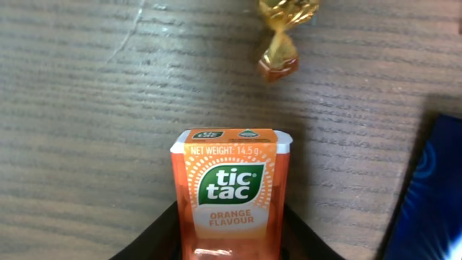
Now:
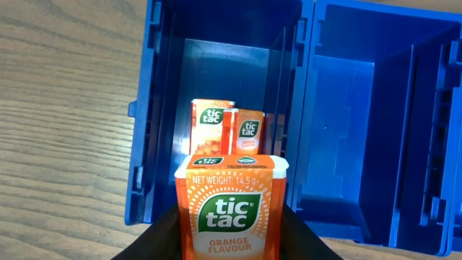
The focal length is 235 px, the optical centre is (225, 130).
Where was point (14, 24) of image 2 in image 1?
out of view
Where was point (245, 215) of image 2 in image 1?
moved
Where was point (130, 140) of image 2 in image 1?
out of view
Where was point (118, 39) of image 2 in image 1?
out of view
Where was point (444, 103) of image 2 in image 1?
out of view
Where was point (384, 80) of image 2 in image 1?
out of view
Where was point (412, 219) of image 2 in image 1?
out of view
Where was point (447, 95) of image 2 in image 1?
out of view
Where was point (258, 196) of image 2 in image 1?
moved
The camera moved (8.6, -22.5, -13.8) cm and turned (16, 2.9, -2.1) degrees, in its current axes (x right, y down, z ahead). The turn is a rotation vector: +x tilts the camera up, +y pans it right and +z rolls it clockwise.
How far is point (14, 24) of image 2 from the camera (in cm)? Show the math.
Same point in image 1: out of view, so can't triangulate
Depth: about 21.6 cm
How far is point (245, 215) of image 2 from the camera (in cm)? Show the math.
Same point in image 1: it moved, so can't triangulate
Depth: about 7.7 cm
